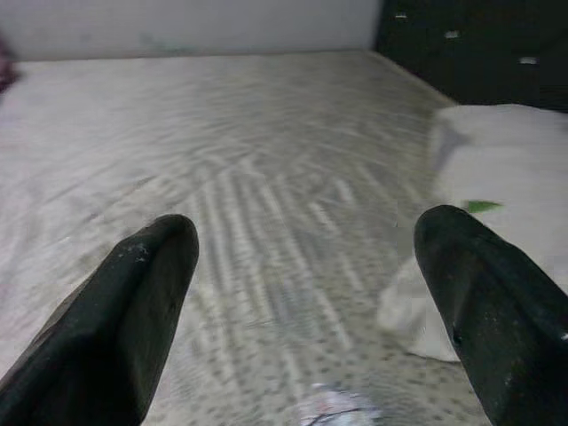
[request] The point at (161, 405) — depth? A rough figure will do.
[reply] The point at (161, 405) is at a depth of 15 in.
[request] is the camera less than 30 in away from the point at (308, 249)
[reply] Yep
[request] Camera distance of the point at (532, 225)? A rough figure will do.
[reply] In this image, the depth of the point at (532, 225) is roughly 16 in.
